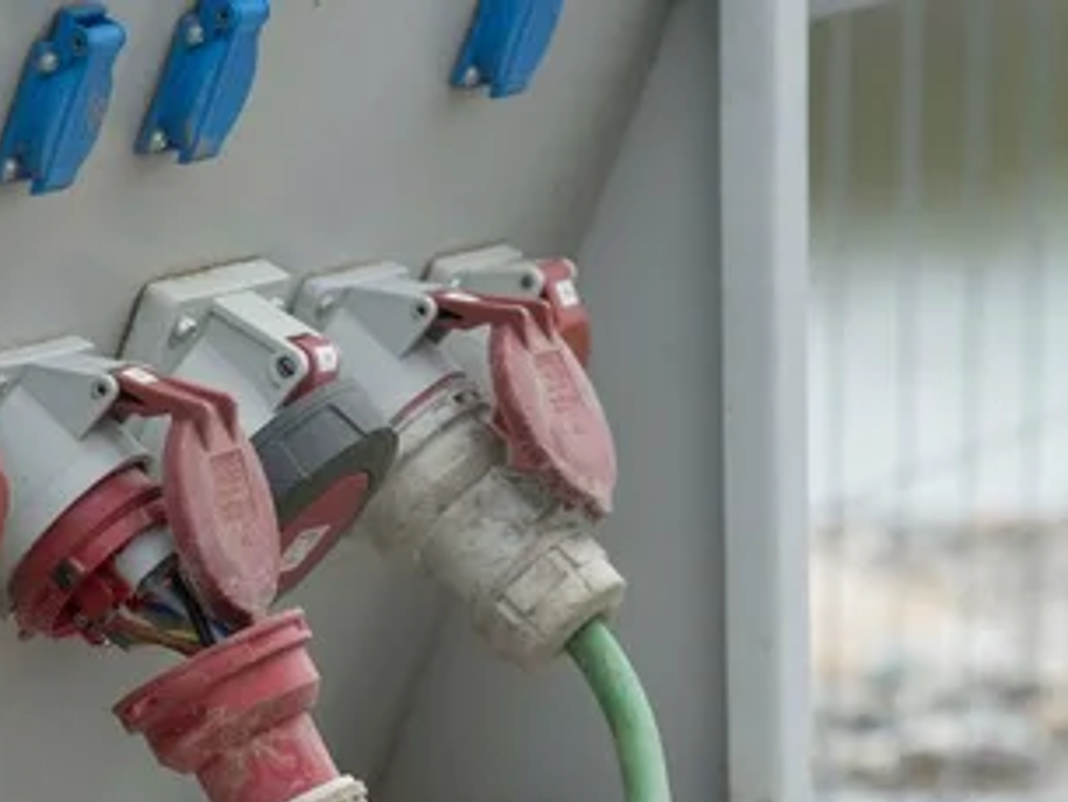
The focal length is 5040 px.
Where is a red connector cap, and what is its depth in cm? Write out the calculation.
Location: (211, 492)
Endpoints: (166, 376), (257, 618)
Span in pixels = √((257 − 166)² + (618 − 376)²) = 259 px
Real span ≈ 8.9 cm
Depth = focal length × real span ÷ span in pixels = 5040 × 8.9 ÷ 259 = 173.2 cm
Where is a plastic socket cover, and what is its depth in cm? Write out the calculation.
Location: (323, 471)
Endpoints: (285, 590), (348, 379)
Span in pixels = √((348 − 285)² + (590 − 379)²) = 220 px
Real span ≈ 8.0 cm
Depth = focal length × real span ÷ span in pixels = 5040 × 8.0 ÷ 220 = 183.3 cm
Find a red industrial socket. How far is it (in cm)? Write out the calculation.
Location: (138, 506)
Endpoints: (26, 632), (246, 443)
Span in pixels = √((246 − 26)² + (632 − 443)²) = 290 px
Real span ≈ 10.1 cm
Depth = focal length × real span ÷ span in pixels = 5040 × 10.1 ÷ 290 = 175.5 cm
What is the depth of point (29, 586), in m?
1.782
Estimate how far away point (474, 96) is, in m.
2.037
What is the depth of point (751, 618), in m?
2.124
